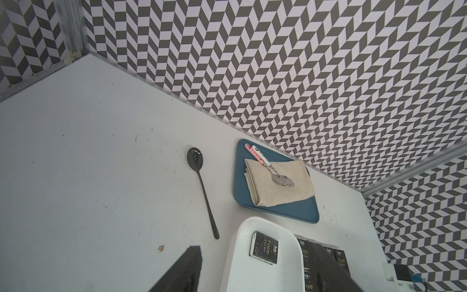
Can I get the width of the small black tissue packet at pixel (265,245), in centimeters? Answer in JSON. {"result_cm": 6.6}
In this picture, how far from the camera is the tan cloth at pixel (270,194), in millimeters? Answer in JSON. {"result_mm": 466}
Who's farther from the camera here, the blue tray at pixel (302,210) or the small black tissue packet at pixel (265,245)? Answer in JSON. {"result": "blue tray"}
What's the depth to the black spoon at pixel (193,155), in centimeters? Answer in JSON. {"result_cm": 41.8}
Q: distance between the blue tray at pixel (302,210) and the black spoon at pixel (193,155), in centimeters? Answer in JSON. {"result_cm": 37.3}
